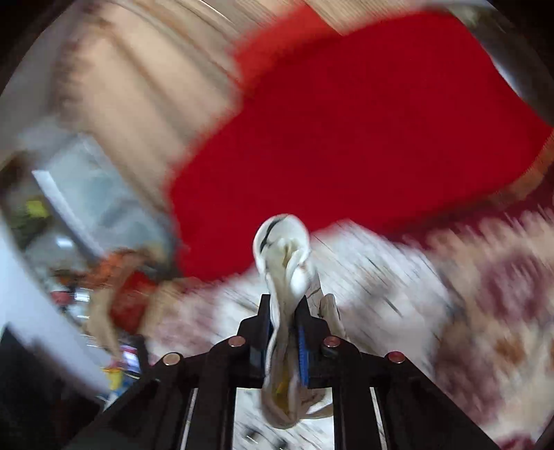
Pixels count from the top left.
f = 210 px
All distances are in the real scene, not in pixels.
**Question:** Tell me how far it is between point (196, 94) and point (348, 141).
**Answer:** ~80.3 cm

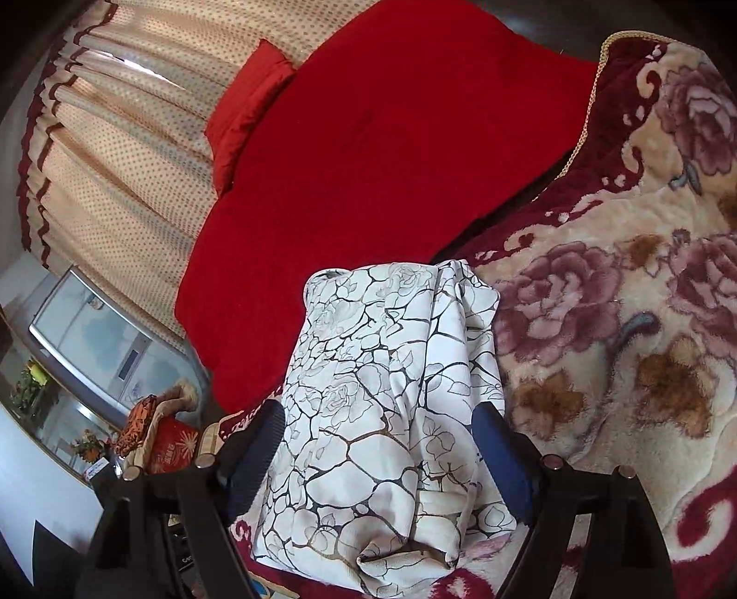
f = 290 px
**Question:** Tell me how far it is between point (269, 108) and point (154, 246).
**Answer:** ~92.3 cm

